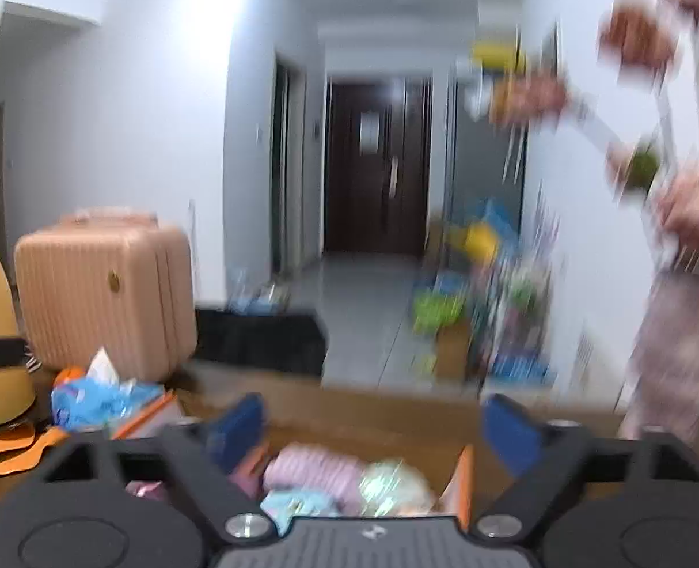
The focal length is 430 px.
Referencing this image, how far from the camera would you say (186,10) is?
8.031 feet

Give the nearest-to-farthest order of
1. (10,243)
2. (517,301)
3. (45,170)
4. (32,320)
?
(32,320)
(517,301)
(45,170)
(10,243)

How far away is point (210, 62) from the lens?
2513 millimetres

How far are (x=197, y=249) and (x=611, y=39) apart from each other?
2.888 m

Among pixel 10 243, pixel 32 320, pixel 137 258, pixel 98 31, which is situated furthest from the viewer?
pixel 10 243

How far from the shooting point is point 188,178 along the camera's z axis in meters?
2.740

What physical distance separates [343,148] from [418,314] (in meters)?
2.575

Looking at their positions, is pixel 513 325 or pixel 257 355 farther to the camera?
pixel 513 325

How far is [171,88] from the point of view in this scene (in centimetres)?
260.5

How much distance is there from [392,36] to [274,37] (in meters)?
1.505

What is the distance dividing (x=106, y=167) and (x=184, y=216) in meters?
0.857

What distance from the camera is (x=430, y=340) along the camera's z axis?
8.861 feet

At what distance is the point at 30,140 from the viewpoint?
9.764 feet

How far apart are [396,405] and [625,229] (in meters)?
0.928

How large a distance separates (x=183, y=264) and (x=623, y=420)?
666 mm

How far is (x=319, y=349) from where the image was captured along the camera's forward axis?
1.232 metres

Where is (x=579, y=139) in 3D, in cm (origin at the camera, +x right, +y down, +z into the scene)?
(91.0, -59.2, 147.1)

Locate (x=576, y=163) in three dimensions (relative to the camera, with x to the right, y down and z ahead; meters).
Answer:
(0.920, -0.503, 1.537)

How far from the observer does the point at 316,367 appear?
1.223 metres

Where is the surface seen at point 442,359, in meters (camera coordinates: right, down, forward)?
(0.468, 0.379, 2.111)

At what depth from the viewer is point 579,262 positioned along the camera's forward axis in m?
1.461

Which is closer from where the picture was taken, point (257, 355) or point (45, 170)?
point (257, 355)

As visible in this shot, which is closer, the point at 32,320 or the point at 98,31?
the point at 32,320
